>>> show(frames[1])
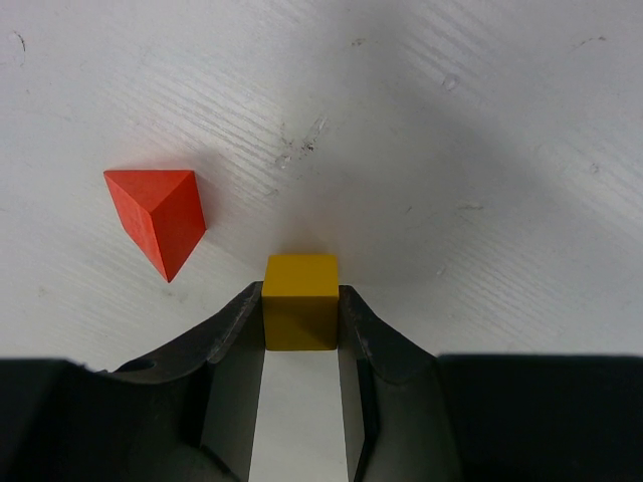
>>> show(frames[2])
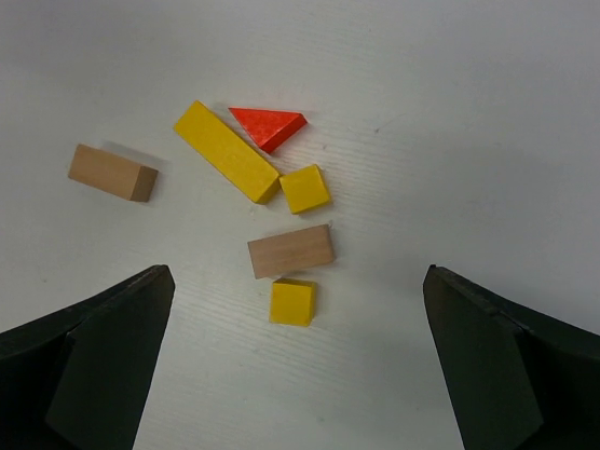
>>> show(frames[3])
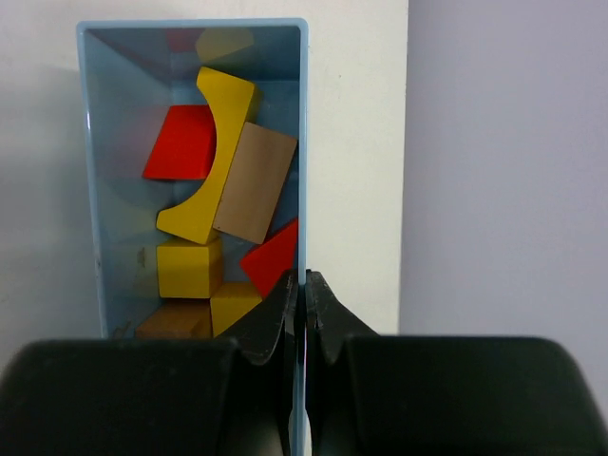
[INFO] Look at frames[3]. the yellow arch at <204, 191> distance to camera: 166 millimeters
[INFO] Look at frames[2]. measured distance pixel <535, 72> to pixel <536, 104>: 20 millimeters
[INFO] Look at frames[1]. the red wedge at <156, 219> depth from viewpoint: 114 millimeters
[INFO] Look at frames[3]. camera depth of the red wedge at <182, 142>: 166 millimeters
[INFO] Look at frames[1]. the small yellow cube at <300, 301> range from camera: 127 millimeters
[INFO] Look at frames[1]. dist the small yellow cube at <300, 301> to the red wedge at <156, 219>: 51 millimeters
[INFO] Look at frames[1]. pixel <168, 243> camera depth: 122 millimeters
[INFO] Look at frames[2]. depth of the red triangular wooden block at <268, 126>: 262 millimeters
